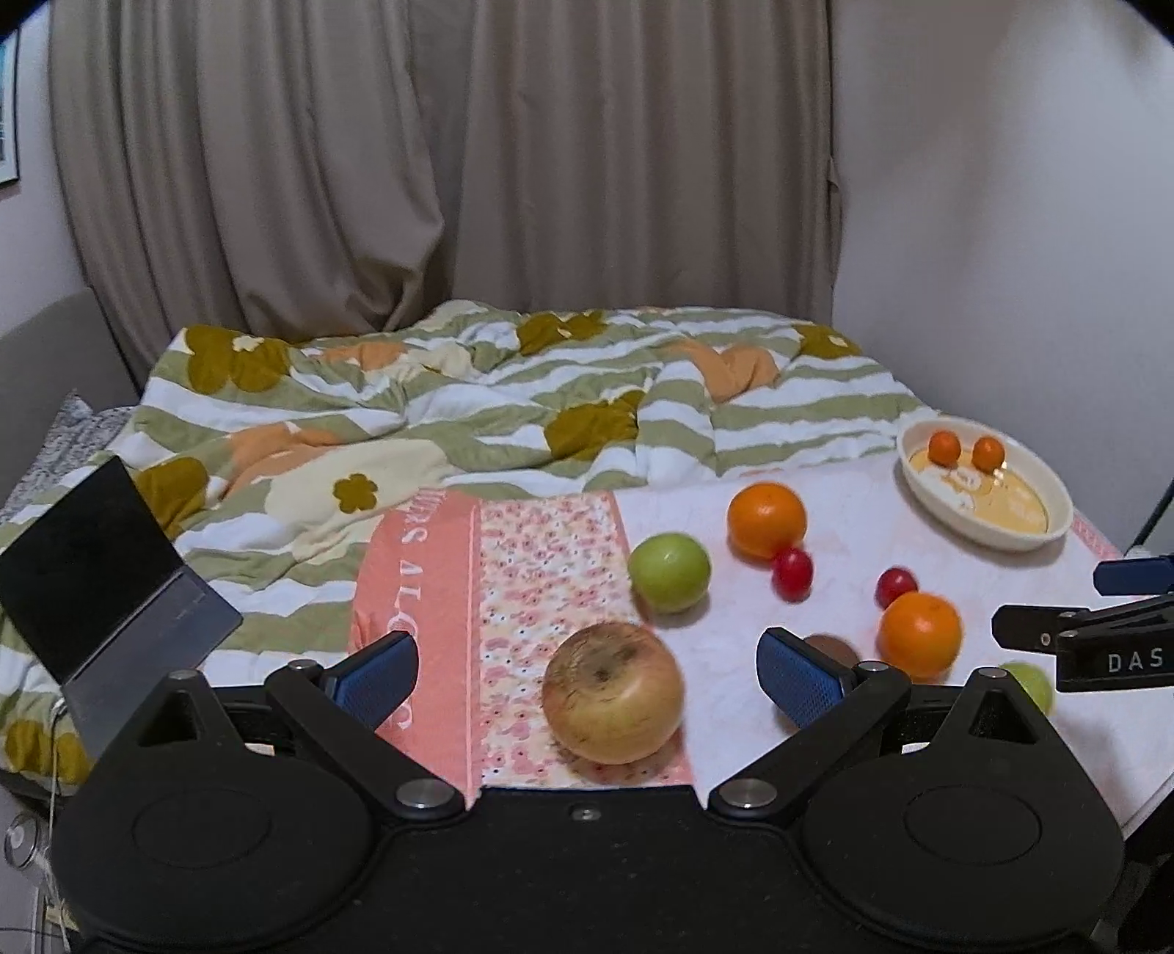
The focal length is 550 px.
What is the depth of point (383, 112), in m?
0.958
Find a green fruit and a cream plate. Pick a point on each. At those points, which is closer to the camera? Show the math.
Green fruit: pixel (670, 564), depth ≈ 32.7 cm
Cream plate: pixel (939, 501), depth ≈ 38.4 cm
Depths: 32.7 < 38.4
Closer to the camera: green fruit
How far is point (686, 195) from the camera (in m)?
1.308
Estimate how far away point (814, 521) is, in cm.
41.8
